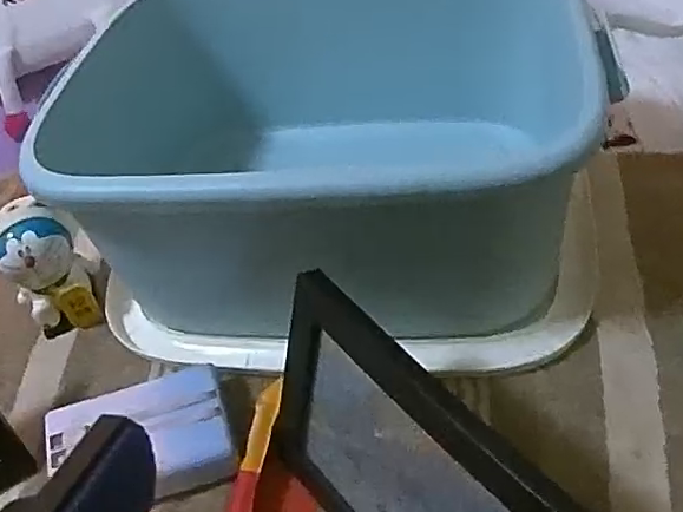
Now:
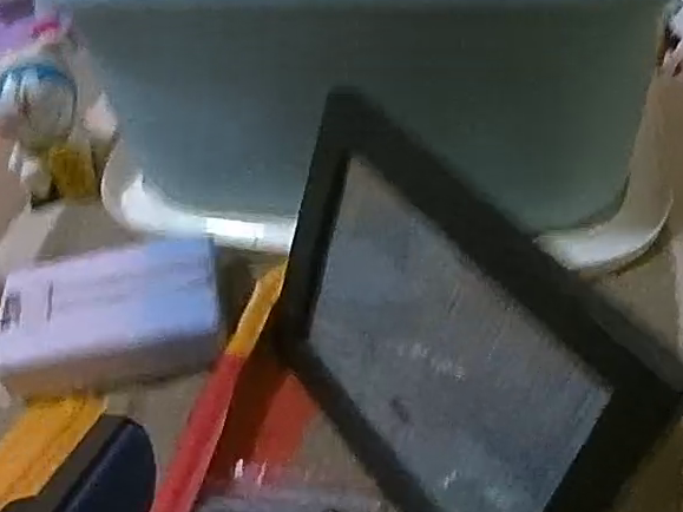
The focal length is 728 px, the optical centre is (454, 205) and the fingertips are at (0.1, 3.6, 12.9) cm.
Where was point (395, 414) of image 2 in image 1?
out of view
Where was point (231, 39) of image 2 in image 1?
[206, 223]
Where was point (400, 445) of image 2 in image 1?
out of view
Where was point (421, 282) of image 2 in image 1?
[387, 429]
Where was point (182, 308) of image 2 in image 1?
[200, 437]
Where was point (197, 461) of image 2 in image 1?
out of view
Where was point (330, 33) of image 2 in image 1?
[292, 217]
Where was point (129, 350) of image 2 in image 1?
[162, 476]
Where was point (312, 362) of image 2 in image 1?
[310, 471]
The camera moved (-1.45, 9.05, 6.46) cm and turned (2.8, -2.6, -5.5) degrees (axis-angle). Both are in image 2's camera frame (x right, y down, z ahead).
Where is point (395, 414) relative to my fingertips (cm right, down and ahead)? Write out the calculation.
Same point in image 1: out of view, so can't triangulate
Depth: about 27.6 cm
Right of the camera: about -2.3 cm
Down from the camera: about 8.2 cm
Offset = (right, down, depth) - fingertips = (-2.3, 8.2, 27.6) - (0.1, 3.6, 12.9) = (-2.4, 4.6, 14.7) cm
Between the fingers? no
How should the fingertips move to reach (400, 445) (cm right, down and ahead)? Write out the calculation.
Same point in image 1: out of view, so can't triangulate
Depth: about 27.5 cm
Right of the camera: about -2.1 cm
Down from the camera: about 9.4 cm
Offset = (right, down, depth) - fingertips = (-2.1, 9.4, 27.5) - (0.1, 3.6, 12.9) = (-2.2, 5.8, 14.6) cm
Between the fingers? no
